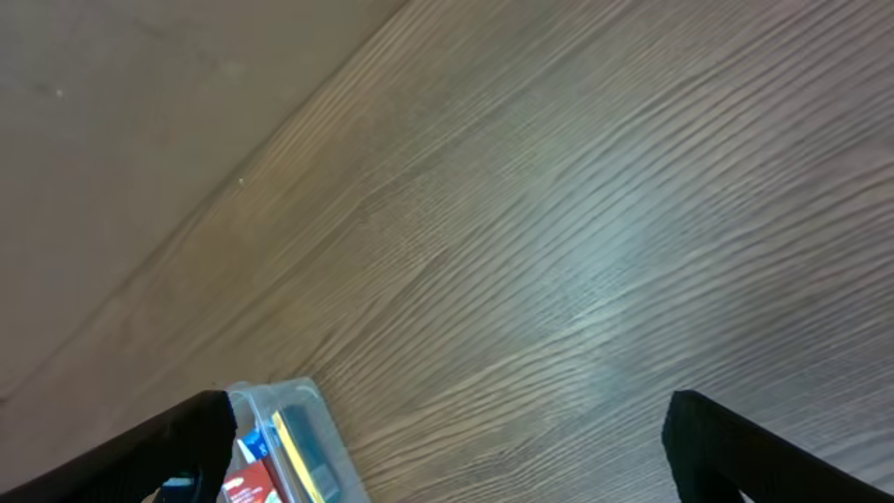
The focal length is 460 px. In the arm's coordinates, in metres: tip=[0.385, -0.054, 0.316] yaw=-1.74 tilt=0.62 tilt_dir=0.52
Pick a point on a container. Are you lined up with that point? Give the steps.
Container: at (281, 411)
Going straight down, the gripper lands at: (601, 304)
Offset right in the picture ~ -0.305 m
Offset up in the picture ~ -0.117 m
Picture right, in the arm's axes = (cos(yaw), sin(yaw)) = (cos(-1.74), sin(-1.74)) = (-0.168, -0.986)
Picture up, in the arm's axes = (-sin(yaw), cos(yaw)) = (0.986, -0.168)
Move = offset right * picture right + offset up * picture up = -0.305 * (-0.168, -0.986) + (-0.117) * (0.986, -0.168) = (-0.064, 0.320) m
New position = tip + move = (0.385, -0.054) + (-0.064, 0.320) = (0.321, 0.266) m
Distance to move = sqrt((-0.064)**2 + 0.320**2) = 0.326 m
Lined up (within 0.02 m)? 0.326 >= 0.02, so no
